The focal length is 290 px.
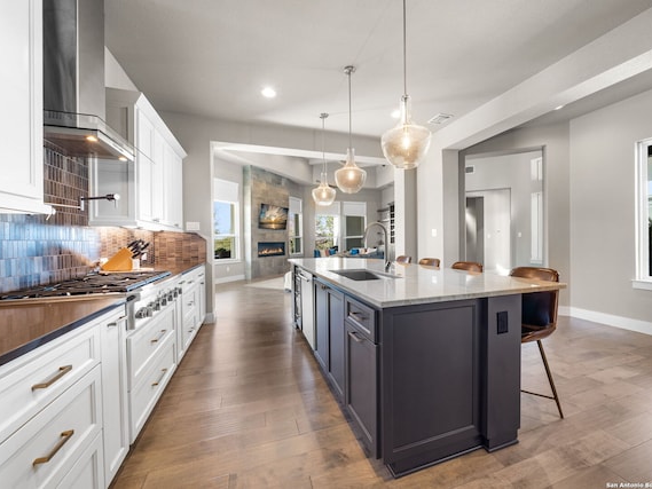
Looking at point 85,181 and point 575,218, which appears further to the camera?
point 575,218

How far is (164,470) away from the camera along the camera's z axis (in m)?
1.49

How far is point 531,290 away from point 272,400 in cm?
181

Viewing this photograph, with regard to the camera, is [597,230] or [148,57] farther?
[597,230]

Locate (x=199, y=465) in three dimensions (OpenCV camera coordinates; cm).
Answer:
(-64, 112, 151)

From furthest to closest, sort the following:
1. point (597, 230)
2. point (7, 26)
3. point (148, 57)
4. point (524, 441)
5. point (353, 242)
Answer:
point (353, 242) → point (597, 230) → point (148, 57) → point (524, 441) → point (7, 26)

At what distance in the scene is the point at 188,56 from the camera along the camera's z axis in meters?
2.79

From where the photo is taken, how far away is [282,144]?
459 cm

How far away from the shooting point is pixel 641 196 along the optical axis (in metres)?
3.39

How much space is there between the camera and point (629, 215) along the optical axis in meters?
3.45

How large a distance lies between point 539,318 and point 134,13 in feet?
11.9

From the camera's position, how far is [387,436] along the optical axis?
1.34 metres

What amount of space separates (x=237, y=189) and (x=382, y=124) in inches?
189

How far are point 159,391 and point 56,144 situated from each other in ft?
5.64

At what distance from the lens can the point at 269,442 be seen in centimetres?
166

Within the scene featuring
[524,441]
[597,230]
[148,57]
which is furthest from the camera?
[597,230]

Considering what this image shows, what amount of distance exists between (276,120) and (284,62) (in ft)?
4.70

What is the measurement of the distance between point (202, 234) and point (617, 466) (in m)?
4.33

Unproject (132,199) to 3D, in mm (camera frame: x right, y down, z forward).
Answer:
(-1556, -361, 2425)

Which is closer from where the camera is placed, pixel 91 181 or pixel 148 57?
pixel 91 181

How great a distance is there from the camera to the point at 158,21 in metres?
2.33

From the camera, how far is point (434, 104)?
3753 millimetres

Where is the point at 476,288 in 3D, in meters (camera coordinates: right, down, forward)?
(0.81, 0.23, 1.54)
